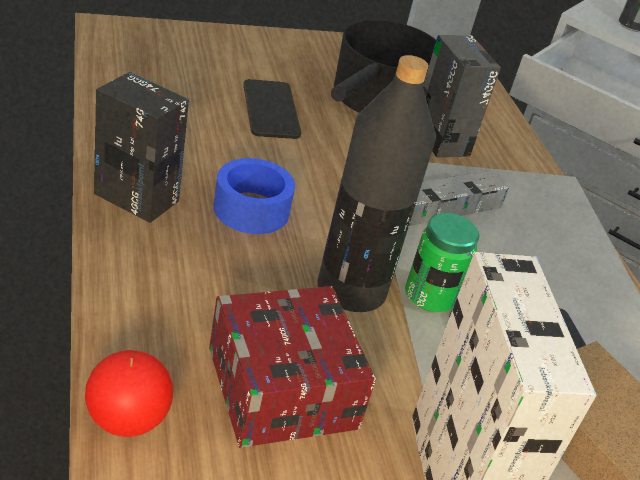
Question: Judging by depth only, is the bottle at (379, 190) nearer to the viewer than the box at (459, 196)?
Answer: yes

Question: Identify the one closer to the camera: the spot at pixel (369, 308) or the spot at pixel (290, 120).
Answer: the spot at pixel (369, 308)

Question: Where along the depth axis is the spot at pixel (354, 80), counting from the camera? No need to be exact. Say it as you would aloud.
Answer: one thousand two hundred forty-eight millimetres

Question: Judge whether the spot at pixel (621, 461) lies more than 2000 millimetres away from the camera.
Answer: no

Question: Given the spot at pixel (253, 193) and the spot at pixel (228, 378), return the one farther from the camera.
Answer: the spot at pixel (253, 193)

